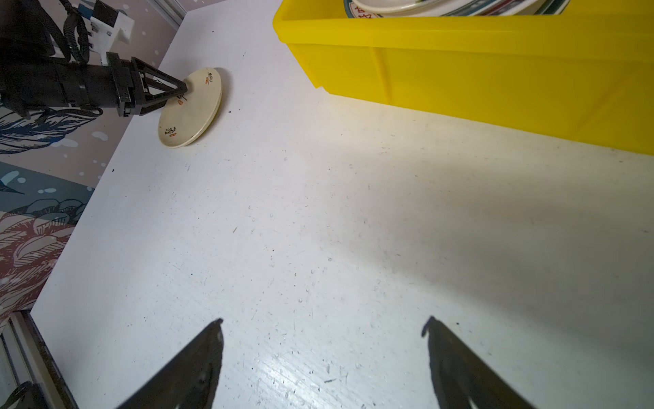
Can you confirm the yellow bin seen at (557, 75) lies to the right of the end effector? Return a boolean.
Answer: true
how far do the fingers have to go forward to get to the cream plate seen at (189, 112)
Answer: About 37.3 cm, forward only.
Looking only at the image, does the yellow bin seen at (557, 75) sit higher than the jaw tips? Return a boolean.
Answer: True.
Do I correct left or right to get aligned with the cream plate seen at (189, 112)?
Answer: I'd say left.
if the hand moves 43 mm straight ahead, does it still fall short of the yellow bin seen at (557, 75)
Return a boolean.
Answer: true
